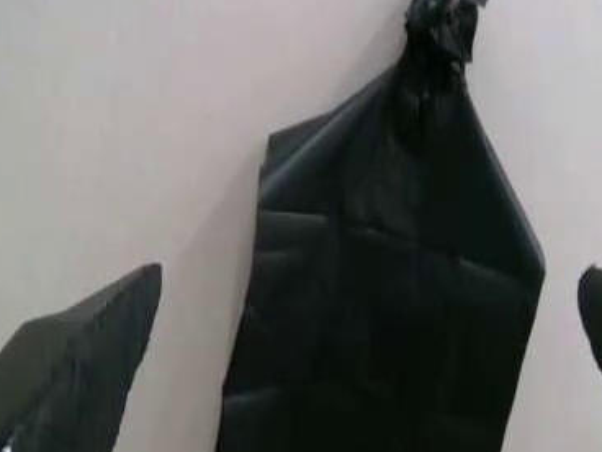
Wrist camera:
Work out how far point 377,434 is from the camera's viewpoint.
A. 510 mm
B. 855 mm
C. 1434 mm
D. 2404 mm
A.
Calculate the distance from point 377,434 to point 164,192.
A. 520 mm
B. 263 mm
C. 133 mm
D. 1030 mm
B.
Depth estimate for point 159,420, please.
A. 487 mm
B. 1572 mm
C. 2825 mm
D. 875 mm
A.
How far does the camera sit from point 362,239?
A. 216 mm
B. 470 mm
B.
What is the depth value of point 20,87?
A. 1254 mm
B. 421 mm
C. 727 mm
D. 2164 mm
B.
